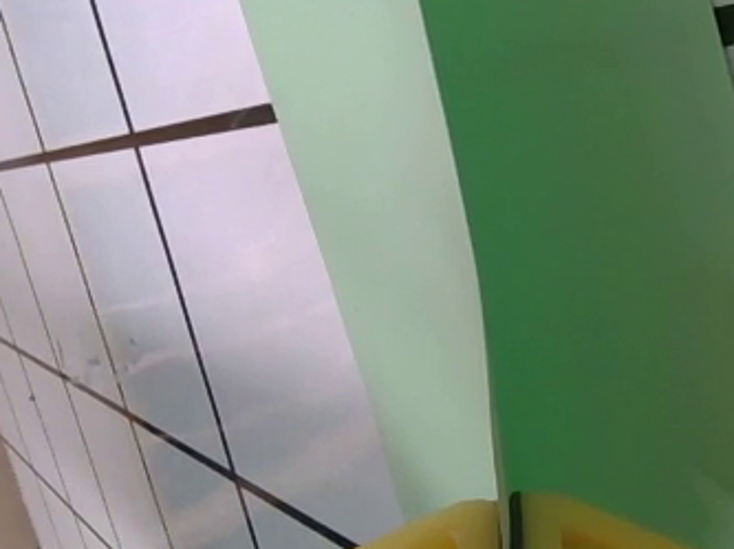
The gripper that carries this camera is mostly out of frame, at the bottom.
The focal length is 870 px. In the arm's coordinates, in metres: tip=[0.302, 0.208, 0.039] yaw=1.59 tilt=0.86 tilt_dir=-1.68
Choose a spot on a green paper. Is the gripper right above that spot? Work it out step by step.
Green paper: pixel (642, 360)
Spot straight below the gripper: (663, 451)
Offset right in the picture ≈ -0.004 m
Offset up in the picture ≈ 0.012 m
Picture right, in the arm's axes = (cos(yaw), sin(yaw)) = (cos(1.59), sin(1.59)) = (-0.019, 1.000)
Picture up, in the arm's axes = (-sin(yaw), cos(yaw)) = (-1.000, -0.019)
Move = offset right × picture right + offset up × picture up = -0.004 × (-0.019, 1.000) + 0.012 × (-1.000, -0.019) = (-0.012, -0.004) m
New position = tip + move = (0.302, 0.208) + (-0.012, -0.004) = (0.290, 0.204) m
Distance to move = √((-0.012)² + (-0.004)²) = 0.013 m
Lined up (within 0.02 m)? 0.013 < 0.02, so yes
